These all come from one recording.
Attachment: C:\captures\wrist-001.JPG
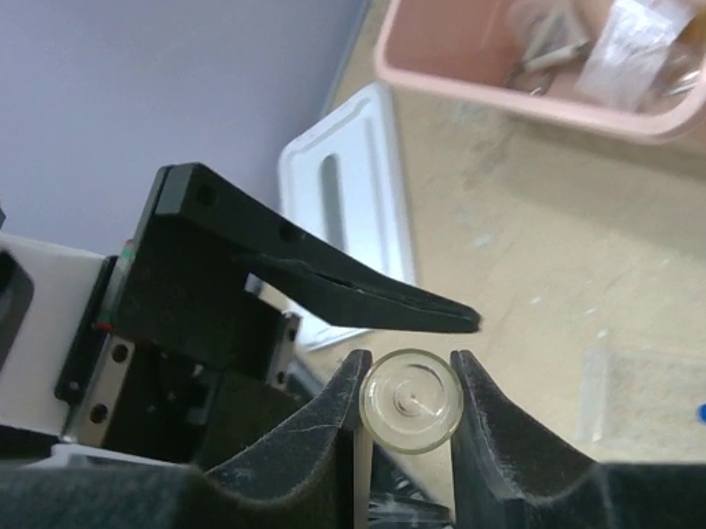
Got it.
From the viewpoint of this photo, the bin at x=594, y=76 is 48.3 centimetres away.
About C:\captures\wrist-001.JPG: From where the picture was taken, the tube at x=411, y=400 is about 11.2 centimetres away.
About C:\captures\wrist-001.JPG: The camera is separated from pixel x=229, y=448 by 22.3 centimetres.
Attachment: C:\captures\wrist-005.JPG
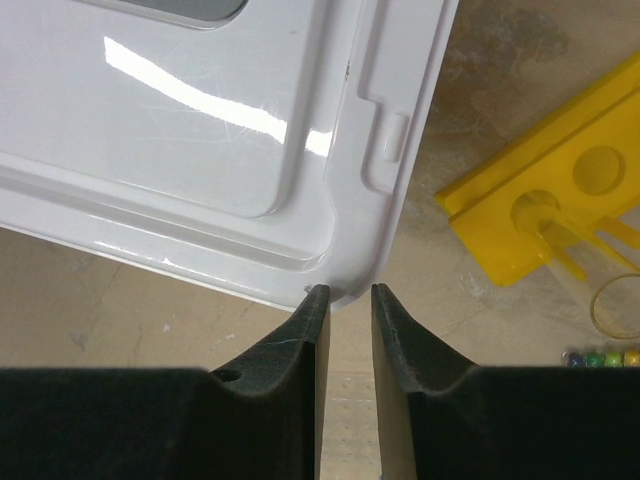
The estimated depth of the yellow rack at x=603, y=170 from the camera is 18.3 centimetres.
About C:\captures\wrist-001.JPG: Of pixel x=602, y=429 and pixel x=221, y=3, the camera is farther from pixel x=221, y=3.
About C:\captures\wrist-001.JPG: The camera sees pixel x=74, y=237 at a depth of 76.3 centimetres.
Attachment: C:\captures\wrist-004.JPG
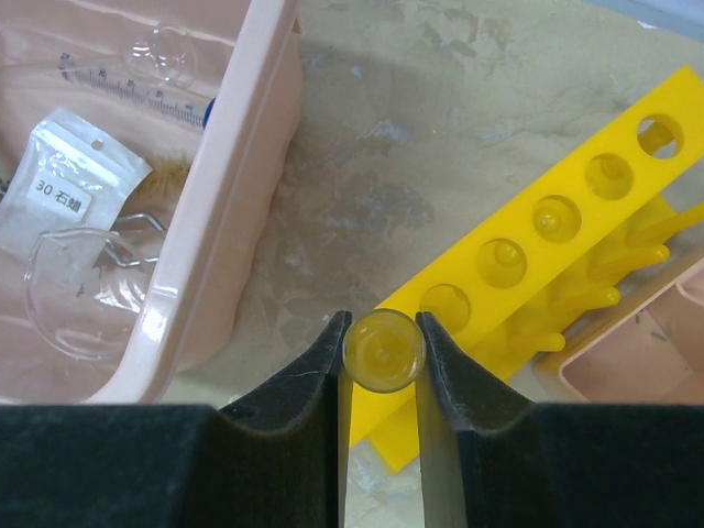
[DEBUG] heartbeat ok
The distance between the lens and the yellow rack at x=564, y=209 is 20.7 centimetres.
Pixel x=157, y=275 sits 15.0 centimetres from the camera.
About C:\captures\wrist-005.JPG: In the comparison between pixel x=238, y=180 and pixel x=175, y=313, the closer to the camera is pixel x=238, y=180.
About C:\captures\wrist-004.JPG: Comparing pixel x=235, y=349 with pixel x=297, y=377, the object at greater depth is pixel x=235, y=349.
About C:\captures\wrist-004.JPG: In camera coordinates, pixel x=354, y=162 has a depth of 30.6 centimetres.
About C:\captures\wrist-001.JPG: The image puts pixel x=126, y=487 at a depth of 3.4 centimetres.
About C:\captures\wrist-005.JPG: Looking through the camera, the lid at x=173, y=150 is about 15.4 centimetres away.
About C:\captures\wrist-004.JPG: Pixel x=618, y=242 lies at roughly 26.2 centimetres from the camera.
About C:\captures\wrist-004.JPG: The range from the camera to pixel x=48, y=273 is 29.2 centimetres.
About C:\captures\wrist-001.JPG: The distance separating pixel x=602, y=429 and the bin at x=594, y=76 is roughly 29.1 centimetres.
